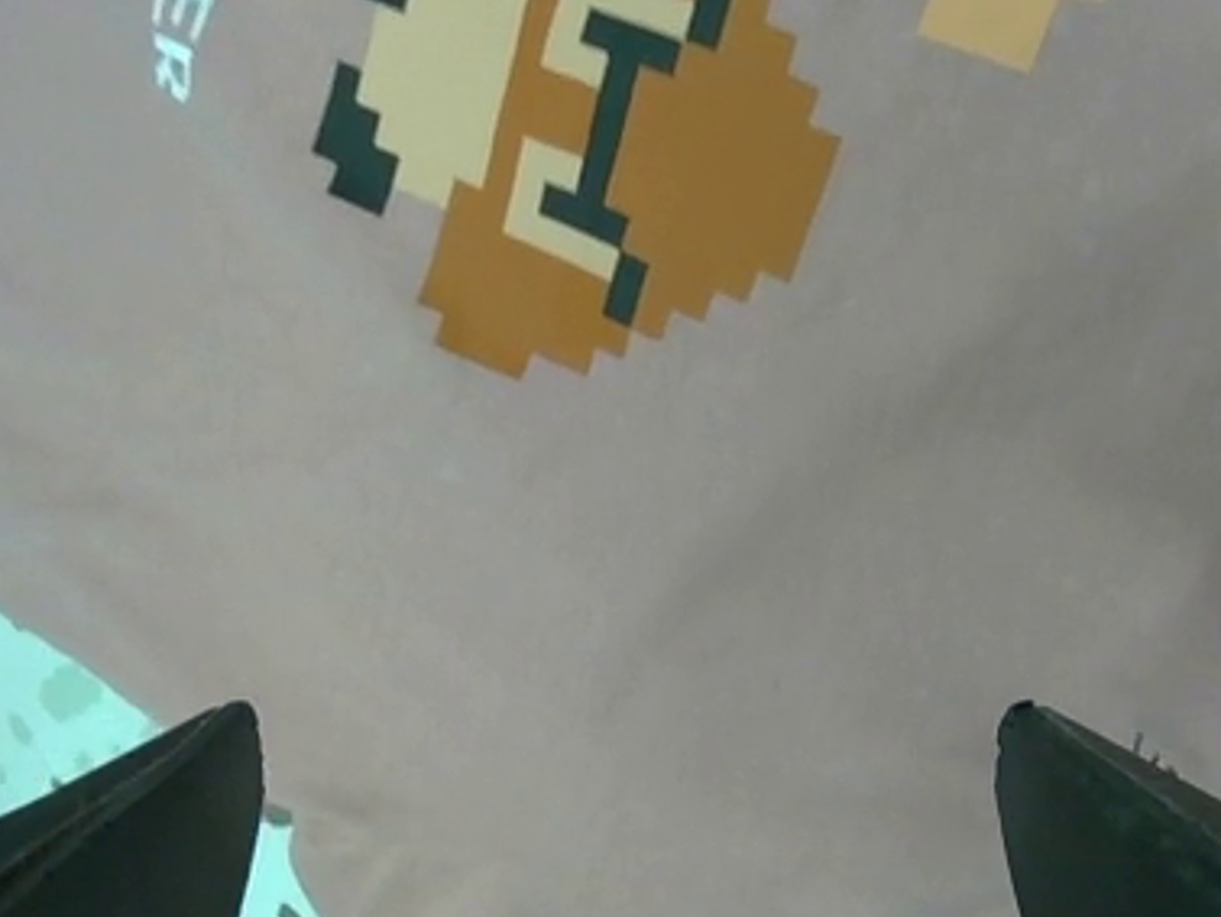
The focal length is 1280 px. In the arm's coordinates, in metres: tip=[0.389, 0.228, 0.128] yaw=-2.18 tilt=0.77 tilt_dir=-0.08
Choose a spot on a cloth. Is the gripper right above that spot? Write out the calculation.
Cloth: at (616, 293)
Where the gripper would land: (888, 539)
Offset right in the image ≈ -0.057 m
Offset up in the image ≈ 0.047 m
Image right, in the arm's axes = (cos(yaw), sin(yaw)) = (cos(-2.18), sin(-2.18)) = (-0.572, -0.820)
Image up, in the arm's axes = (-sin(yaw), cos(yaw)) = (0.820, -0.572)
Move = offset right × image right + offset up × image up = -0.057 × (-0.572, -0.820) + 0.047 × (0.820, -0.572) = (0.071, 0.020) m
Goal = tip + move = (0.389, 0.228) + (0.071, 0.020) = (0.460, 0.248) m
Length of the move = √(0.071² + 0.020²) = 0.074 m
Lined up (within 0.02 m)? 0.074 ≥ 0.02, so no
